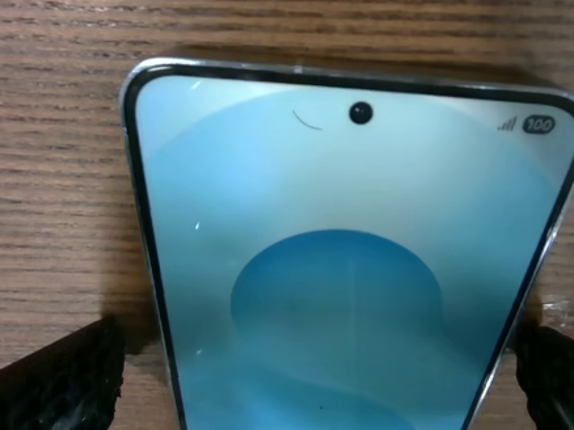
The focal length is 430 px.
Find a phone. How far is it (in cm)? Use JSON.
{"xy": [355, 186], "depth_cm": 7.0}
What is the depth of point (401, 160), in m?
0.067
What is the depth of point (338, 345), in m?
0.087
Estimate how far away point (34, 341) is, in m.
0.099
